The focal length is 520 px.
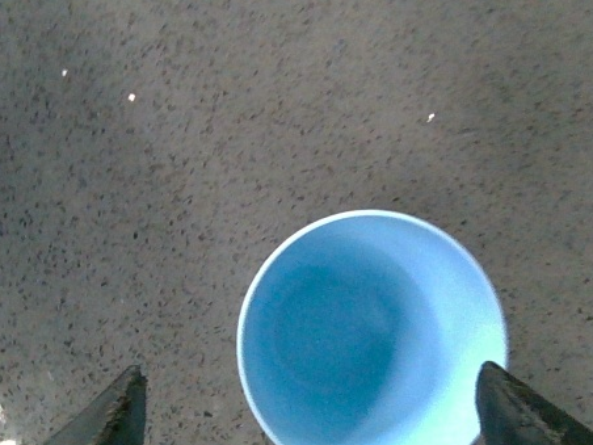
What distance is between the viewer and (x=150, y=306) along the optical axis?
8.95 inches

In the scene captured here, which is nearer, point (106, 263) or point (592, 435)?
point (592, 435)

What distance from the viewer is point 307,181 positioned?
9.81 inches

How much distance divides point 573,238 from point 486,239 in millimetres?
47

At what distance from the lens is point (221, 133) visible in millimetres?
247

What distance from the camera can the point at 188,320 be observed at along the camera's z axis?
229 mm

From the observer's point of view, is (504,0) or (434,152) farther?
(504,0)

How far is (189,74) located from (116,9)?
47 mm

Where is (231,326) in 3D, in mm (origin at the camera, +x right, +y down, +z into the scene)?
(-29, 47, 232)

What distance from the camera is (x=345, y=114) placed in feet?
0.85

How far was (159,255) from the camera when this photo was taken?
0.761ft

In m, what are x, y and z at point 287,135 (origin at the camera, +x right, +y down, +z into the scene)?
(-0.004, -0.041, 0.252)

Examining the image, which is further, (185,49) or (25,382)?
(185,49)

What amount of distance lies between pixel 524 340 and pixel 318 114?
0.481 ft

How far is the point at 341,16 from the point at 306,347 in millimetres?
163

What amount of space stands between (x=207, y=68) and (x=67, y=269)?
0.11 meters

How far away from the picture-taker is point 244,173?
24.5cm

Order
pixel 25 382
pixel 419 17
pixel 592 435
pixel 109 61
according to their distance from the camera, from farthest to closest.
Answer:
pixel 419 17, pixel 109 61, pixel 25 382, pixel 592 435

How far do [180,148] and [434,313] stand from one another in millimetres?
135

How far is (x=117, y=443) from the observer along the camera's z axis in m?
0.08

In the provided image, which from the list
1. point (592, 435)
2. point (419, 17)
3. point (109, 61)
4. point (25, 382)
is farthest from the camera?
point (419, 17)

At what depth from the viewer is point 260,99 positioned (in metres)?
0.25

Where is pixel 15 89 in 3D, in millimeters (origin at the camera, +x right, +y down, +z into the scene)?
(-128, -60, 235)
